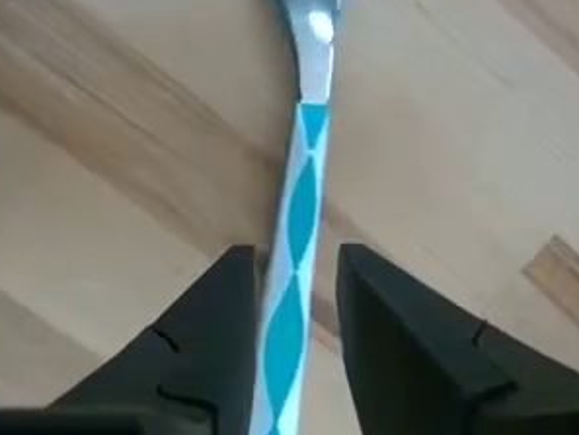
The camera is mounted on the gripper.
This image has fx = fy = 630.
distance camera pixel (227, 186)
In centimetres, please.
13.4
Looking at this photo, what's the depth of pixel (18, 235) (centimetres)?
13.0
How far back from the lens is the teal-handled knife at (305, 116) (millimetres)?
127
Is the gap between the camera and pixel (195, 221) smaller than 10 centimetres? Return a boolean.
false
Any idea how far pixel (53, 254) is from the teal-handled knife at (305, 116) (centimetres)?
6.0
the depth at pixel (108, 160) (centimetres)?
12.9
